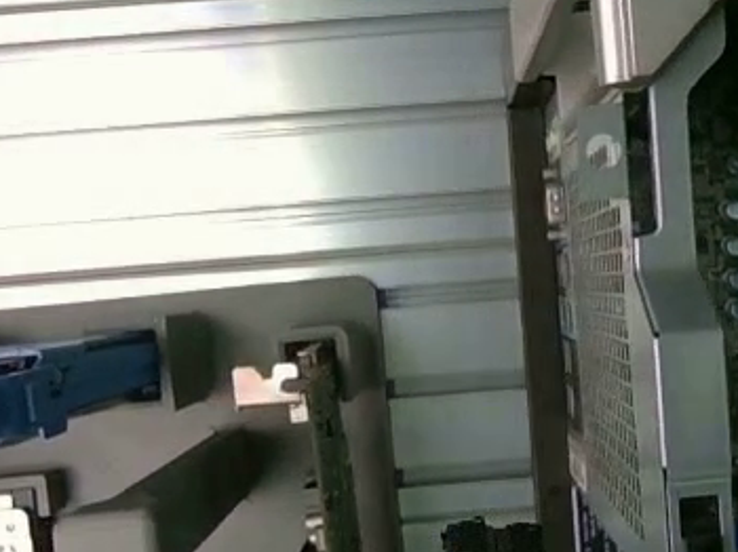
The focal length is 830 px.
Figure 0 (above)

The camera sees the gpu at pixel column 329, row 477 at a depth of 29.3 cm.
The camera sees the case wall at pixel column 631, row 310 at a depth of 20.9 cm.
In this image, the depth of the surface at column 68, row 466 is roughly 37.0 cm.
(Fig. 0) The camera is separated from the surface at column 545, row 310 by 34.0 cm.
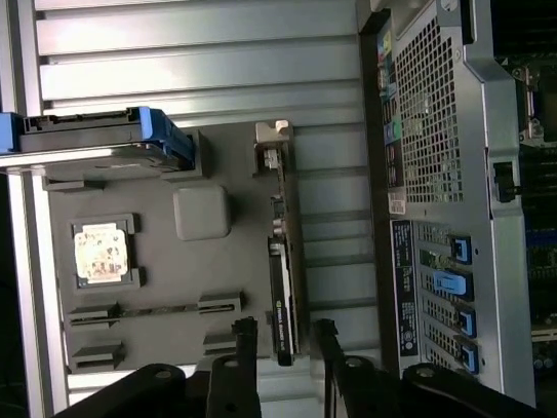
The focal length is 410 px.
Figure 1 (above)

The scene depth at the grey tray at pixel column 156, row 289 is 35.2 cm.
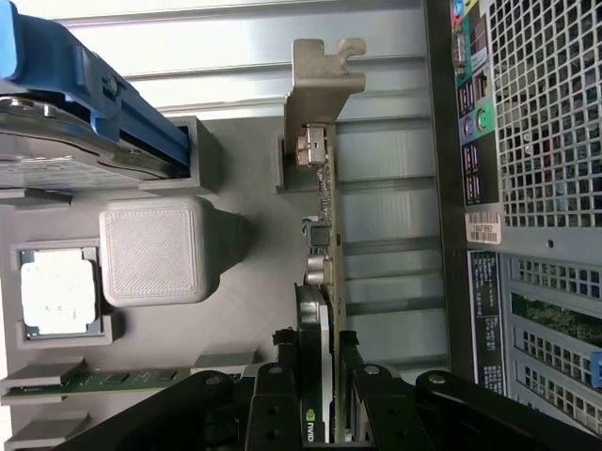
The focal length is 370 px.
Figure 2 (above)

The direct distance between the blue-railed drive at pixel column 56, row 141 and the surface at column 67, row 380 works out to 17.0 cm.
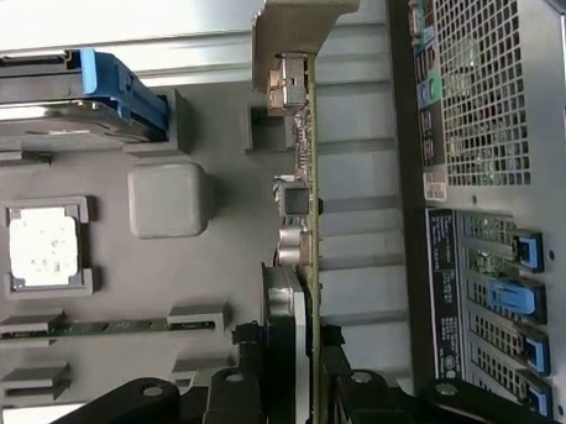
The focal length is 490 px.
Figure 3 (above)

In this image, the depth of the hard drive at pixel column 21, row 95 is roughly 17.3 cm.
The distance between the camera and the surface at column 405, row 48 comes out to 31.3 cm.
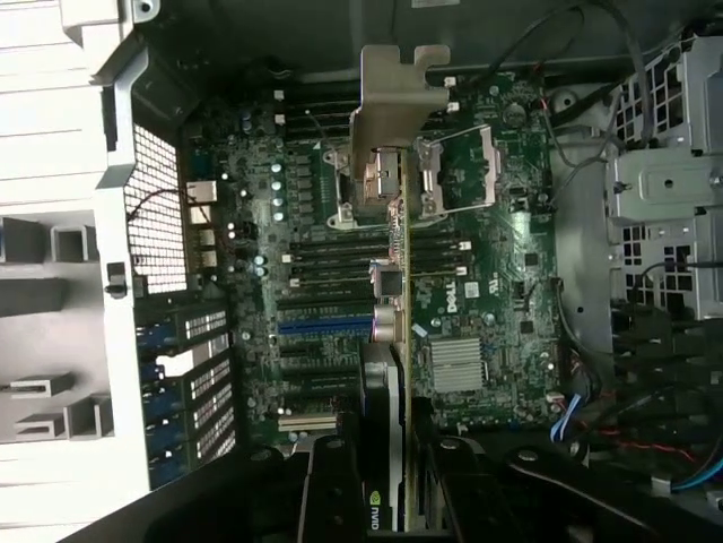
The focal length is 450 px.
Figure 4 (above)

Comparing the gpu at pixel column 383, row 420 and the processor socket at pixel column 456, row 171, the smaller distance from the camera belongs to the gpu.
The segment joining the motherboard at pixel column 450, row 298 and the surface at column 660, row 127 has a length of 20.5 cm.
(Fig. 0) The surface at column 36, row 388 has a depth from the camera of 22.7 cm.
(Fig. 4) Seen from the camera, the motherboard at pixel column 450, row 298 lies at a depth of 38.4 cm.
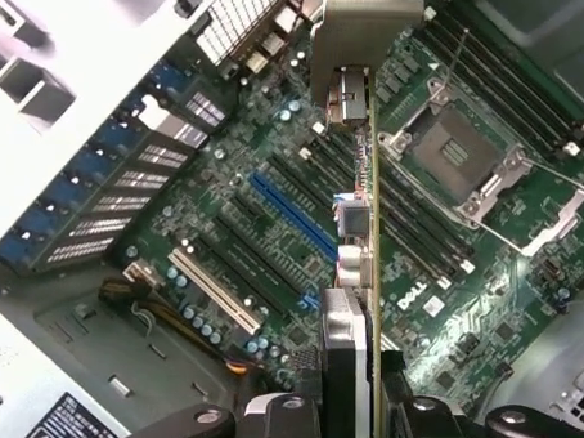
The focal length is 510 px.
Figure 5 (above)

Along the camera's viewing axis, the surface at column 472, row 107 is 37.3 cm out.
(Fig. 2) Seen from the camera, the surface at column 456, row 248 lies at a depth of 22.7 cm.
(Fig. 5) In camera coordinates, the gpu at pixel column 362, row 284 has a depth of 15.1 cm.
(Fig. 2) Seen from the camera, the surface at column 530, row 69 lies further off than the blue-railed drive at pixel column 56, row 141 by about 4.8 cm.
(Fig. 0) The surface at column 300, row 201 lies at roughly 36.9 cm from the camera.
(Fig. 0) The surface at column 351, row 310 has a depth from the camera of 36.2 cm.
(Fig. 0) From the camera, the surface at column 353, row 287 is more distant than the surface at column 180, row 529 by 11.3 cm.
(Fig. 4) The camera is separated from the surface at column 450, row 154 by 38.1 cm.
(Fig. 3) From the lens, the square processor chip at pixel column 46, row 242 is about 30.6 cm away.
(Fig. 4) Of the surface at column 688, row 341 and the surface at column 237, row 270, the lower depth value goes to the surface at column 688, row 341.
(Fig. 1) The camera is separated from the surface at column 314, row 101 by 36.2 cm.
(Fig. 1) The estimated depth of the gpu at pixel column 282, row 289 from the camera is 28.3 cm.
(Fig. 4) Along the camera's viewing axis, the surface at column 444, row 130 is 38.0 cm out.
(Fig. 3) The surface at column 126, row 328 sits 31.1 cm from the camera.
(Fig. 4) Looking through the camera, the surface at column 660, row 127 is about 33.1 cm away.
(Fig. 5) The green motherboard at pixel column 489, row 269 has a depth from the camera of 37.6 cm.
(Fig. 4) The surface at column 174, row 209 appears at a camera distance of 33.7 cm.
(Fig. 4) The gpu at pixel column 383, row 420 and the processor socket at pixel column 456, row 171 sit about 29.2 cm from each other.
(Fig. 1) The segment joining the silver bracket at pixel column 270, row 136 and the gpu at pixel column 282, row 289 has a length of 10.9 cm.
